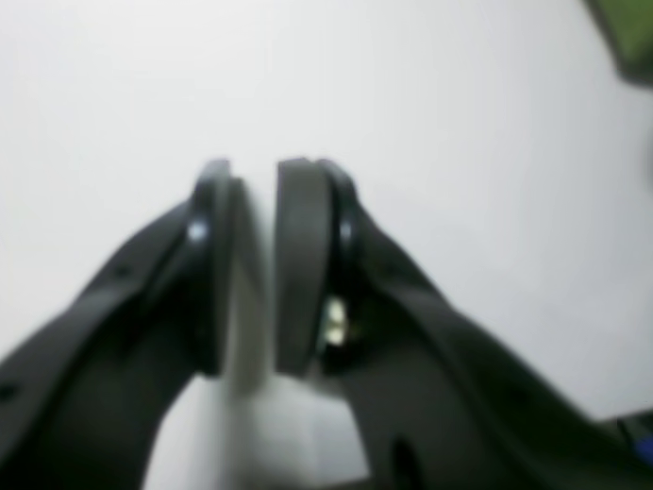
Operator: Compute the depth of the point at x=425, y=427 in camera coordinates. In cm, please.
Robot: 7.3 centimetres
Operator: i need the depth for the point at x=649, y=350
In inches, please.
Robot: 5.5 inches
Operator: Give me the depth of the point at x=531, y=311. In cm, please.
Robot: 13.7 centimetres
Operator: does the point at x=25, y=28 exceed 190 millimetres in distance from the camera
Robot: no
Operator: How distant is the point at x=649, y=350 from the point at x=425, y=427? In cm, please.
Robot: 9.6 centimetres
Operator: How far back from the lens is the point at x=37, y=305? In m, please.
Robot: 0.132 metres
